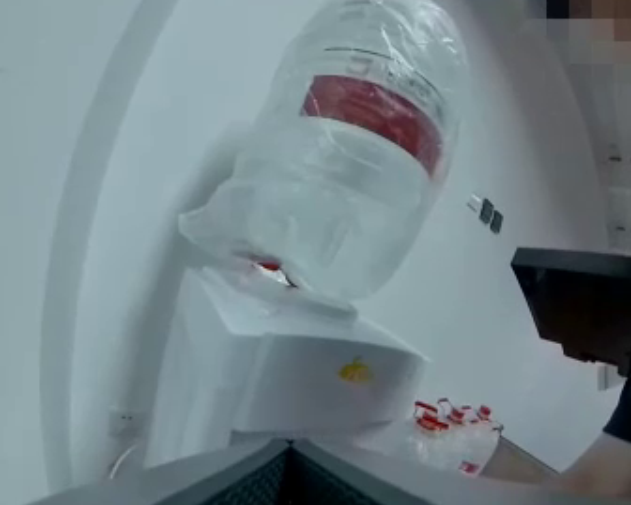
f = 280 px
camera-to-spot at <109, 462> distance (metres): 0.52
the spot at <468, 288> depth value (metres): 1.22
camera range to the spot at <370, 77> (metres): 0.32
the spot at <466, 117> depth estimate (metres): 1.06
more remote of the spot at <389, 372> and the spot at <153, 145>: spot at <153, 145>
depth reading for the spot at <335, 198> (metres): 0.32
